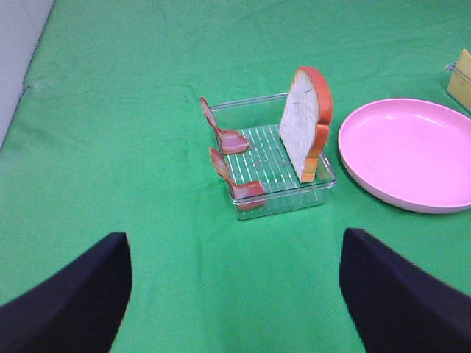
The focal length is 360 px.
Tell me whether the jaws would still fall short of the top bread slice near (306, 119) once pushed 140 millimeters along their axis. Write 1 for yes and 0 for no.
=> 1
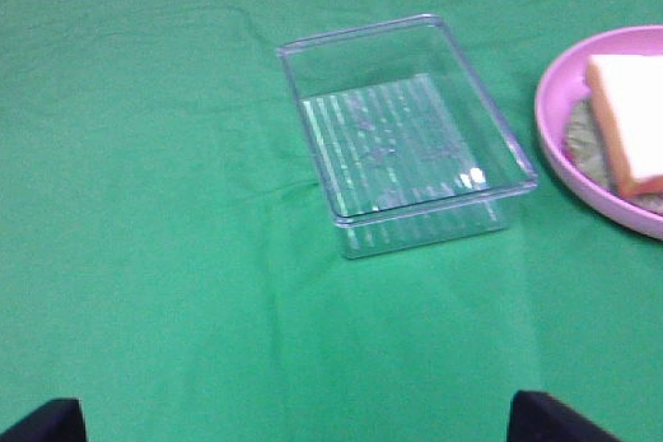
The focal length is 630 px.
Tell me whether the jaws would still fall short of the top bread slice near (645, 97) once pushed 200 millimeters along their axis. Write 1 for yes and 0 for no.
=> 1
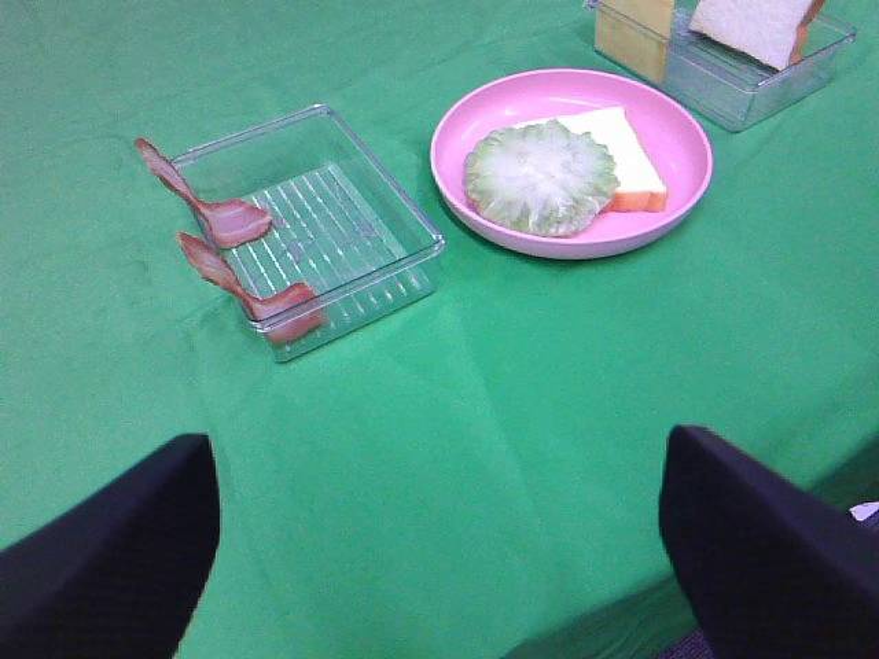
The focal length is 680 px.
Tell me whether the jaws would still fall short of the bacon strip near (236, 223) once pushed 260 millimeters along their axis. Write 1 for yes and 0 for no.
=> 1
